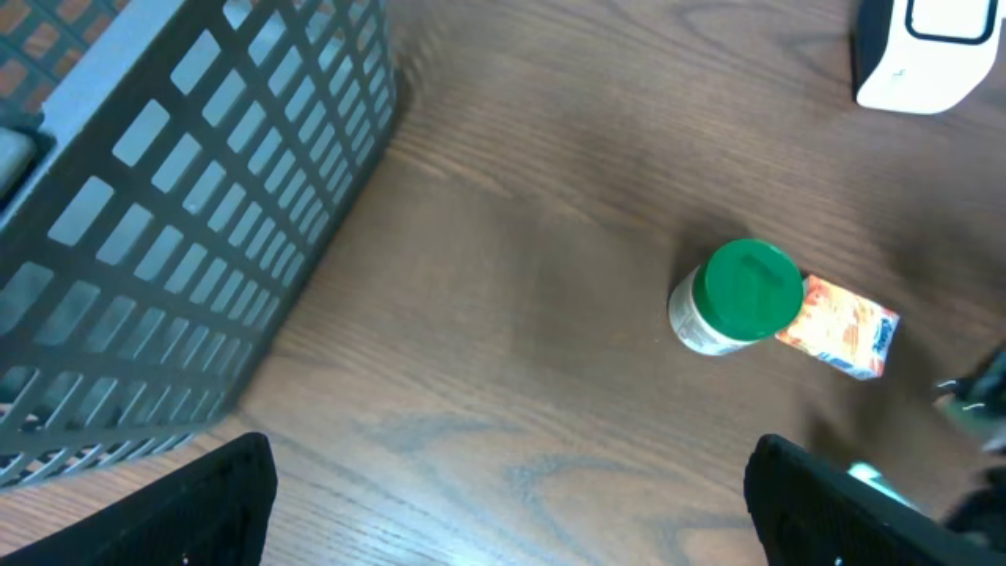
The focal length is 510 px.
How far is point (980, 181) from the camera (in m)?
0.452
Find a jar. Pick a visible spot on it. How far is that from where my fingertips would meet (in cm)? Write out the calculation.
Where the fingertips would meet: at (502, 464), depth ≈ 9.5 cm
Jar: at (734, 304), depth ≈ 33.0 cm
Forward = object depth − fingertip depth = 33.0 − 9.5 = 23.5 cm
Right of the fingertips ≈ 14.8 cm
Down from the fingertips ≈ -2.0 cm
Distance = √(forward² + right² + down²) = √(23.5² + 14.8² + (-2.0)²) = 27.8 cm
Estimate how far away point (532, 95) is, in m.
0.473
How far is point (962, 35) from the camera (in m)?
0.417
